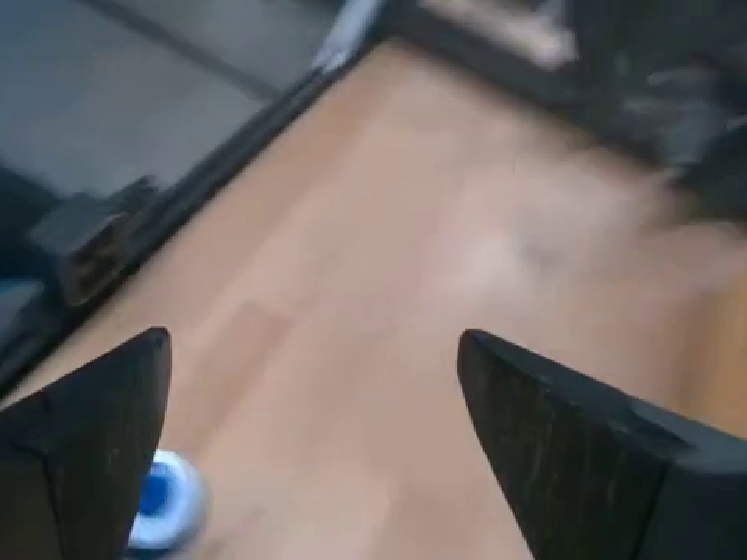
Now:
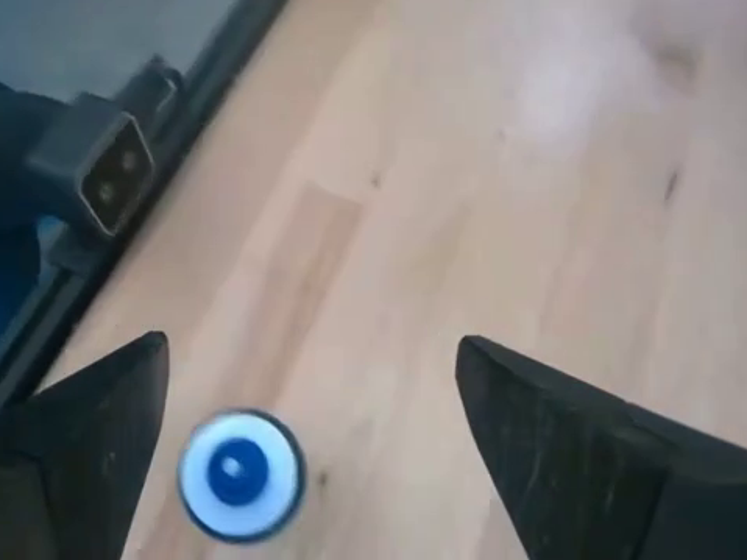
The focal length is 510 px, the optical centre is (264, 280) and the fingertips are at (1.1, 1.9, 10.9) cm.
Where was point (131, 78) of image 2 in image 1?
[121, 189]
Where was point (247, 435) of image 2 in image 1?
[169, 465]
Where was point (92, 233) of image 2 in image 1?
[62, 301]
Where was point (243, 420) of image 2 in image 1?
[171, 455]
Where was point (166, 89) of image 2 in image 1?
[144, 202]
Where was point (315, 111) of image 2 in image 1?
[263, 243]
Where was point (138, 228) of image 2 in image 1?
[97, 307]
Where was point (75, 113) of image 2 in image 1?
[71, 205]
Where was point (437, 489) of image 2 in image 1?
out of view
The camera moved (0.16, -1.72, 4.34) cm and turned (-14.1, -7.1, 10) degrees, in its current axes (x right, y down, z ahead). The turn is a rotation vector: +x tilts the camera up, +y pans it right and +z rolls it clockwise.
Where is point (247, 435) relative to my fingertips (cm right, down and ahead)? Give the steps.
In image 1: (169, 465)
Lens distortion: small
With the camera's turn undone = (169, 465) rotated by (14.1, 7.1, -10) degrees = (257, 338)
Disparity in y = 338 - 435 = -97 px
Pixels from centre = 338 - 280 = 58 px
Depth = (focal length * move down - pixels from centre * move ahead) / disparity = (510 * (-1.72) - 58 * 4.34) / (-97) = (-877.2 - 251.72) / (-97) = -1128.92 / (-97) = 11.6 cm
Right of the camera = (x - centre x) * depth / focal length = (247 - 264) * 11.6 / 510 = -0.4 cm
Down from the camera = (y - centre y) * depth / focal length = (435 - 280) * 11.6 / 510 = 3.5 cm
From the fingertips = (right, down, depth) - fingertips = (-0.4, 3.5, 11.6) - (1.1, 1.9, 10.9) = (-1.5, 1.6, 0.7) cm
If I closed now, would that point be between the fingertips? no
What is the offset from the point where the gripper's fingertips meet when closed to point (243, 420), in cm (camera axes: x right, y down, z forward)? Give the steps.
In image 1: (171, 455)
Lens distortion: small
With the camera's turn undone = (171, 455) rotated by (14.1, 7.1, -10) degrees = (257, 330)
Disparity in y = 330 - 420 = -90 px
Pixels from centre = 330 - 280 = 50 px
Depth = (focal length * move down - pixels from centre * move ahead) / disparity = (510 * (-1.72) - 50 * 4.34) / (-90) = (-877.2 - 217) / (-90) = -1094.2 / (-90) = 12.2 cm
Right of the camera = (x - centre x) * depth / focal length = (243 - 264) * 12.2 / 510 = -0.5 cm
Down from the camera = (y - centre y) * depth / focal length = (420 - 280) * 12.2 / 510 = 3.3 cm
From the fingertips = (right, down, depth) - fingertips = (-0.5, 3.3, 12.2) - (1.1, 1.9, 10.9) = (-1.6, 1.4, 1.3) cm
If I closed now, would that point be between the fingertips? maybe
